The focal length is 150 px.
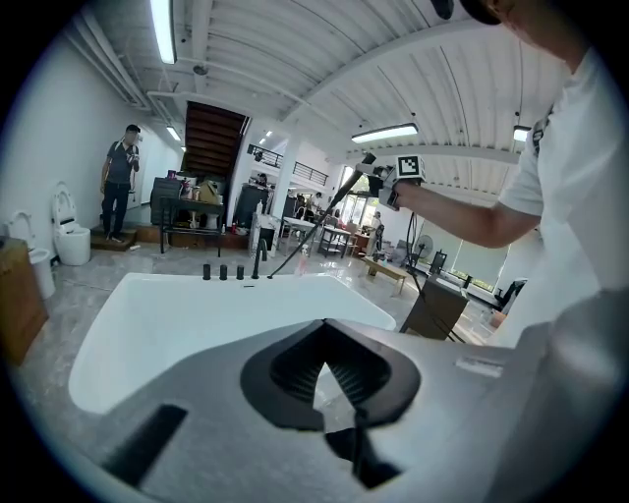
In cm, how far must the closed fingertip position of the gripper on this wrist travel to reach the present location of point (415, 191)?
40.1

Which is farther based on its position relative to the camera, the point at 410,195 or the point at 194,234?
the point at 194,234

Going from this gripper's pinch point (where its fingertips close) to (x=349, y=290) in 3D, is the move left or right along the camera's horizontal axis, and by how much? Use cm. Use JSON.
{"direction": "right", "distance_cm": 24.0}

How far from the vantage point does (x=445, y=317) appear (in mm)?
1144

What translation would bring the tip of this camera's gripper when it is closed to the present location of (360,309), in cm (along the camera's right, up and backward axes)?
(29.6, -38.9, -91.4)

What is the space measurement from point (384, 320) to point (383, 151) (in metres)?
3.41

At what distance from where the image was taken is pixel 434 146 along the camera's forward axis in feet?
6.34

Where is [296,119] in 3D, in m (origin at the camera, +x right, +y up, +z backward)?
(-0.468, 2.738, -2.503)

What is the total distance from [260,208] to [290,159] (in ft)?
4.08

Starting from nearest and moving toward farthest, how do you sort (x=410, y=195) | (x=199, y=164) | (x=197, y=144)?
1. (x=410, y=195)
2. (x=197, y=144)
3. (x=199, y=164)

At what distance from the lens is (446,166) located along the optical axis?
7.808ft

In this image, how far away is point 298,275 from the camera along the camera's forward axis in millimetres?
1128

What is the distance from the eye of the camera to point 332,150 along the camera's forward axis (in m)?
3.40

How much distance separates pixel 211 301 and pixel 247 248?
8.159ft

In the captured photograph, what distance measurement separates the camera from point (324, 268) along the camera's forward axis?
3.21 meters

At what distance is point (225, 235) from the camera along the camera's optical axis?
2594 millimetres

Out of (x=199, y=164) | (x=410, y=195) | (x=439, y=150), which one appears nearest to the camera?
(x=410, y=195)

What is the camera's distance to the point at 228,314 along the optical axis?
2.289ft

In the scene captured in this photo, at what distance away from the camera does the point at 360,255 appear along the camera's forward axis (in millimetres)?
5112

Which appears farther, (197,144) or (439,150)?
(197,144)

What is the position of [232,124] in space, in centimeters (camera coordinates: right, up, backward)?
(-190.1, 277.5, -241.5)

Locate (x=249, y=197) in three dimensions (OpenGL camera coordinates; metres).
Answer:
(-1.460, 1.091, -2.862)

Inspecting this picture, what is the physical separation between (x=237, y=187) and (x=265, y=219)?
3.640 feet

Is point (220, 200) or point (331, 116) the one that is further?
point (220, 200)

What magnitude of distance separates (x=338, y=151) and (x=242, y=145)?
2373 millimetres

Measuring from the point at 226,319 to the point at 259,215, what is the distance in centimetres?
215.0

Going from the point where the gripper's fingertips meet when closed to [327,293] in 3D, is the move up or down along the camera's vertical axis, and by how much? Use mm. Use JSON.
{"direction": "down", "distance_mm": 299}
